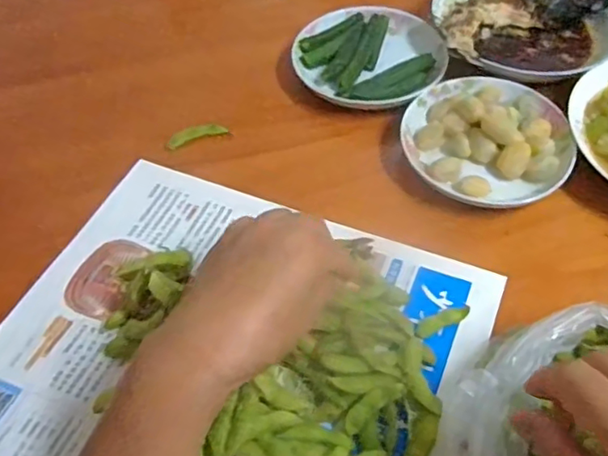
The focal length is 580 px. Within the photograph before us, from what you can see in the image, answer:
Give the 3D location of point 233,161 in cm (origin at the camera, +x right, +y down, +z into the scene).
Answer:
(-6.2, -6.1, 54.0)

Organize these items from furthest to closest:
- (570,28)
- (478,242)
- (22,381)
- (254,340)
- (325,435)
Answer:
1. (570,28)
2. (478,242)
3. (22,381)
4. (325,435)
5. (254,340)

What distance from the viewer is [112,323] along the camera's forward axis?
446mm

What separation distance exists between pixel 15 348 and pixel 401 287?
281 mm

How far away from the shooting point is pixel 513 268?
0.464 metres

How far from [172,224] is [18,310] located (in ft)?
0.411

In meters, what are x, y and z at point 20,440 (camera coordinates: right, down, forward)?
(-0.181, 0.138, 0.412)

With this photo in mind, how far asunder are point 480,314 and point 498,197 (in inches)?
4.47

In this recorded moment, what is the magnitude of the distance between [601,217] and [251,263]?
31.5 centimetres

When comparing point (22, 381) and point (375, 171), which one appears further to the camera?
point (375, 171)

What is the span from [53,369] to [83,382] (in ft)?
0.080

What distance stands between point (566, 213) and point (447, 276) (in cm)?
12.7

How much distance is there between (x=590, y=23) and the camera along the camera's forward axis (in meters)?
0.578

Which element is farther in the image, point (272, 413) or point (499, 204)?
point (499, 204)

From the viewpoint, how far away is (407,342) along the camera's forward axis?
40.5cm

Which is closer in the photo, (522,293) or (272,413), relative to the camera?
(272,413)

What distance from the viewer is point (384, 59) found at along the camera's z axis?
598 mm

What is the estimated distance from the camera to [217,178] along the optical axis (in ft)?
1.735

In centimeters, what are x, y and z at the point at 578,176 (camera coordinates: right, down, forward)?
(23.7, -4.4, 47.4)

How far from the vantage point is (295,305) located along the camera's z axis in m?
0.331

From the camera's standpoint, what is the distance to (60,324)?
0.458 meters

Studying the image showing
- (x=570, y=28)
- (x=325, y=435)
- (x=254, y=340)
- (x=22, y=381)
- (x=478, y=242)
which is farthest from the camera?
(x=570, y=28)

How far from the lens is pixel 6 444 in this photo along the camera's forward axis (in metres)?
0.411
